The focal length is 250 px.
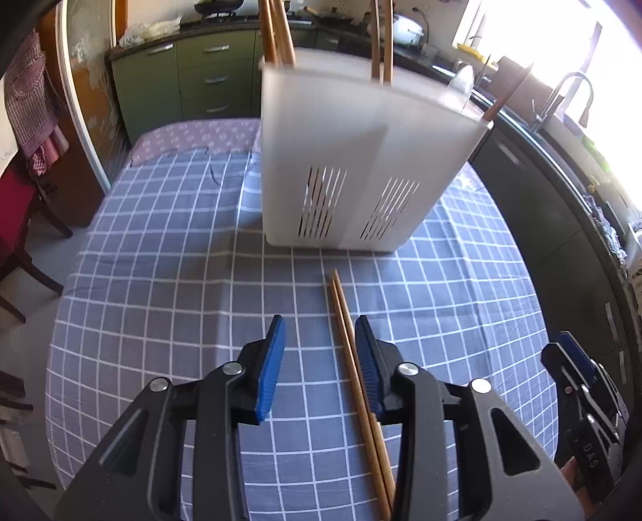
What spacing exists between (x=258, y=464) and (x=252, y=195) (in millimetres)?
249

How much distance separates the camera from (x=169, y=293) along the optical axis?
0.595 ft

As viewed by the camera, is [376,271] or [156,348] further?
[376,271]

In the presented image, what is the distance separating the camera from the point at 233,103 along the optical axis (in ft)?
4.30

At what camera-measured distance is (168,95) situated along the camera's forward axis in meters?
1.03

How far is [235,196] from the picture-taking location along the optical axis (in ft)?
0.81

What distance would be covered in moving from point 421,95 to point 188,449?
10.55 inches

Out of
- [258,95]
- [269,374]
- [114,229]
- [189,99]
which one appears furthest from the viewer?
[258,95]

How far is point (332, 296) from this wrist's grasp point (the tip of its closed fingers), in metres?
0.08

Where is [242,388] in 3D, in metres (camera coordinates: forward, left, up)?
(0.070, 0.025, -0.041)

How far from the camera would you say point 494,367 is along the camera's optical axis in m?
0.19

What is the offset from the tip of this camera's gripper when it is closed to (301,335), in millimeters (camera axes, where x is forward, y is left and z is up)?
(55, 13, -22)

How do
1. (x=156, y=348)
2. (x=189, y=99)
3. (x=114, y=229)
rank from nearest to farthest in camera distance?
(x=156, y=348) < (x=114, y=229) < (x=189, y=99)

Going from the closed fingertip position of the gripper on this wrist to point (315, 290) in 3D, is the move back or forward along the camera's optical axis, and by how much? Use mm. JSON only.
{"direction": "forward", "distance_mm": 77}

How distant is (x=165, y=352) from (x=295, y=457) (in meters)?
0.13

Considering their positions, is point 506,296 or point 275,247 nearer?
point 275,247

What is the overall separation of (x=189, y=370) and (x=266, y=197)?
141 mm

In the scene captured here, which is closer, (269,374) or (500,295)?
(269,374)

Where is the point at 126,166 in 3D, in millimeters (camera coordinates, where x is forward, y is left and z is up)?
(250, 271, 135)

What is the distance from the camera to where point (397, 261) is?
238 millimetres

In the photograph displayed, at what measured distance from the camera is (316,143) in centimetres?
12.7

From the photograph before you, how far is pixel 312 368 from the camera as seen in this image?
17.3 centimetres

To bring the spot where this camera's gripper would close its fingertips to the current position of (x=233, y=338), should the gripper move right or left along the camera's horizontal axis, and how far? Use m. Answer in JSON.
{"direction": "left", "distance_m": 0.065}

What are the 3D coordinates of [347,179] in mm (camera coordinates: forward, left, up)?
(153, -19, 54)

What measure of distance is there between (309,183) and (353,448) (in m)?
0.19

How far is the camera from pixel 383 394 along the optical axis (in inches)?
2.71

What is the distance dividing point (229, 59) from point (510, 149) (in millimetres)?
1489
